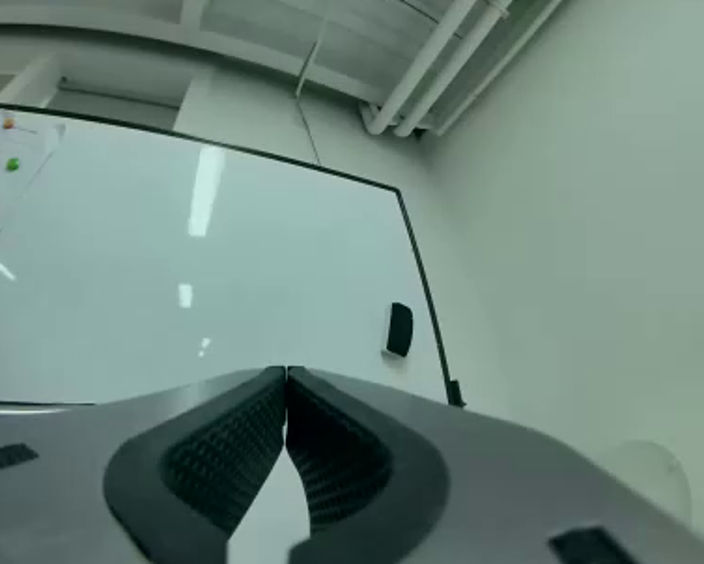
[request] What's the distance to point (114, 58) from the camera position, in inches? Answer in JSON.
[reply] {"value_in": 31.3}
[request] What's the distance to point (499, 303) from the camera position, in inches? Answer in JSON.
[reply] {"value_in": 56.0}
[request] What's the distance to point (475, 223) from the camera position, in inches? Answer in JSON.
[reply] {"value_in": 61.0}
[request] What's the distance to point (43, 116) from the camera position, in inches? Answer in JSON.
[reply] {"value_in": 12.8}
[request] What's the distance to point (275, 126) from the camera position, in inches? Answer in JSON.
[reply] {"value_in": 47.1}
